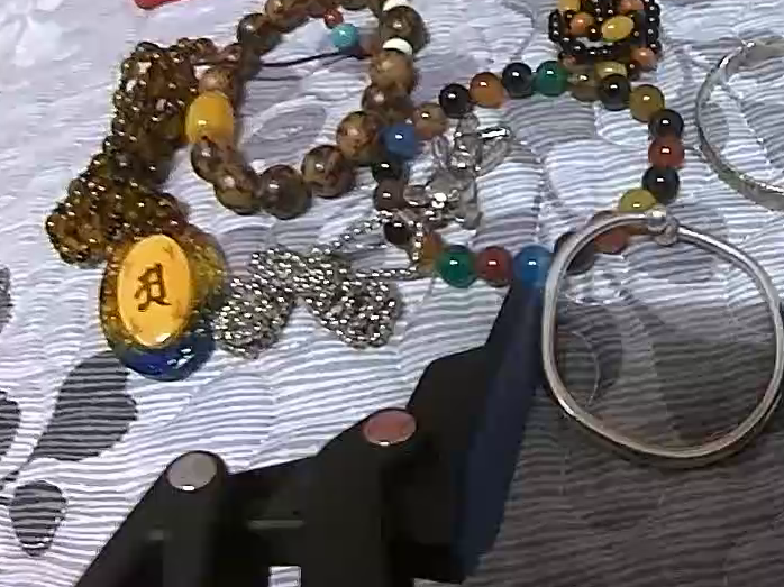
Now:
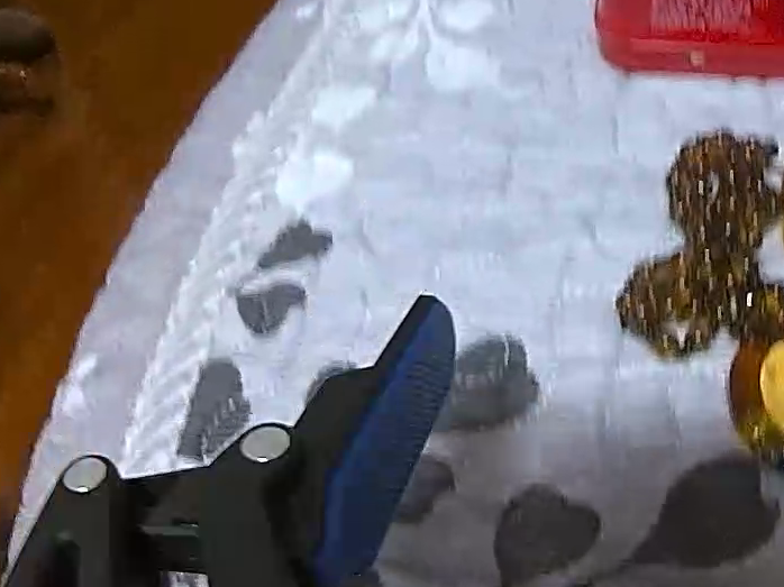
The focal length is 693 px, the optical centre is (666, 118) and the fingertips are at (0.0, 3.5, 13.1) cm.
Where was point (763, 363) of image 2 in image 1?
[124, 261]
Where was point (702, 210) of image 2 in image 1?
[122, 121]
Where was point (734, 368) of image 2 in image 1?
[111, 268]
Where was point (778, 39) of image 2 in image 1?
out of view
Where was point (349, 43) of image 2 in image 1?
out of view
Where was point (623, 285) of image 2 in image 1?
[57, 206]
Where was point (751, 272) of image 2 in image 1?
[163, 172]
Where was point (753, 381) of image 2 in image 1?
[114, 280]
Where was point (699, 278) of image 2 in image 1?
[101, 188]
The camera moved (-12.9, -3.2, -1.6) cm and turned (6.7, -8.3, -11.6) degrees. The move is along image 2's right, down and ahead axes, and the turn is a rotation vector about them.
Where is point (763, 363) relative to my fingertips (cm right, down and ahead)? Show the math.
Same point in image 1: (124, 261)
Lens distortion: too large to triangulate
Depth ~ 14.7 cm
Right of the camera ~ 2.2 cm
Down from the camera ~ 5.5 cm
Offset = (right, down, depth) - fingertips = (2.2, 5.5, 14.7) - (0.0, 3.5, 13.1) = (2.2, 2.0, 1.6) cm
Between the fingers? no
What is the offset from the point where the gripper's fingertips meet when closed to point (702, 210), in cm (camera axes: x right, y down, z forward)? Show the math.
Same point in image 1: (122, 121)
Lens distortion: too large to triangulate
Depth ~ 17.6 cm
Right of the camera = (x - centre x) * depth / focal length = (702 - 666) * 17.6 / 693 = 0.9 cm
Down from the camera = (y - centre y) * depth / focal length = (210 - 118) * 17.6 / 693 = 2.3 cm
Offset = (right, down, depth) - fingertips = (0.9, 2.3, 17.6) - (0.0, 3.5, 13.1) = (0.9, -1.2, 4.5) cm
Between the fingers? no
